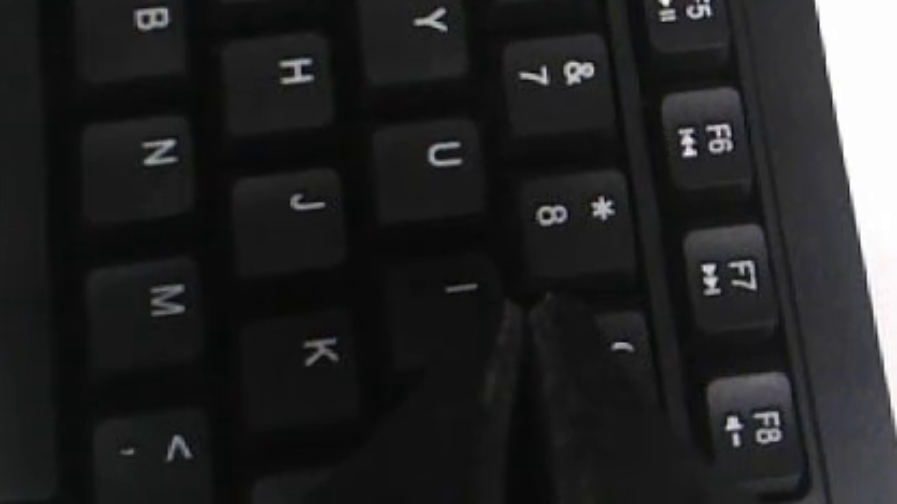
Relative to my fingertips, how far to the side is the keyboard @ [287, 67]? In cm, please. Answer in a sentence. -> Lining my fingers up with the keyboard @ [287, 67] takes a sideways move of 3.2 centimetres to the left.
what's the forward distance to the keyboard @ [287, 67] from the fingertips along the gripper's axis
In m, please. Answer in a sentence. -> Along the tool axis, the keyboard @ [287, 67] sits beyond the tool tip by 0.038 metres.
